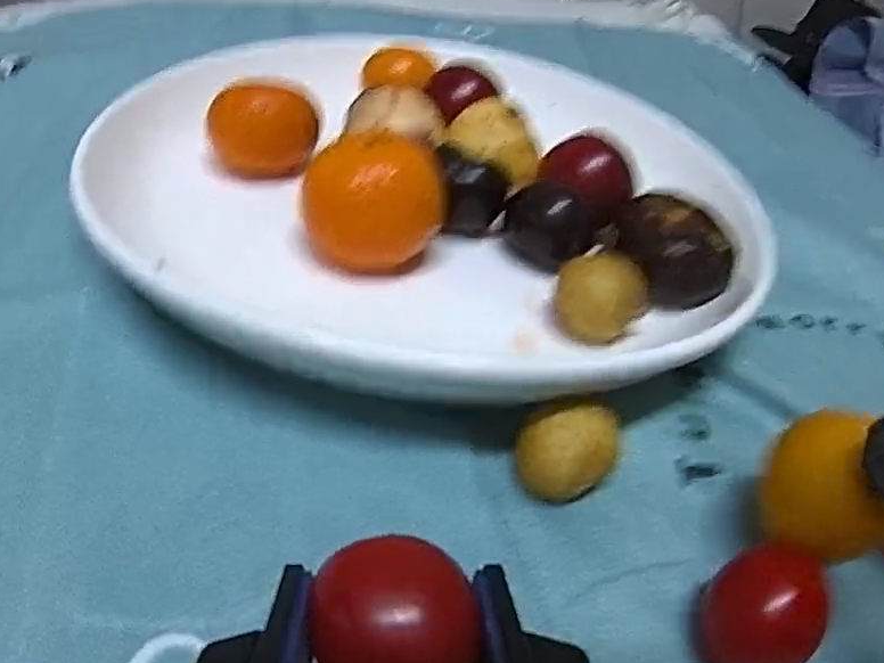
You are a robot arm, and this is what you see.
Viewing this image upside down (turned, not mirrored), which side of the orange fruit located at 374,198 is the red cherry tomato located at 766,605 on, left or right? left
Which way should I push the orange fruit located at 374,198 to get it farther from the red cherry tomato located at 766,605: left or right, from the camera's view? left
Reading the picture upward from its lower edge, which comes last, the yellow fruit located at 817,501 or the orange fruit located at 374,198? the orange fruit
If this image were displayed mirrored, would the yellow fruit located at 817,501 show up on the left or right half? left
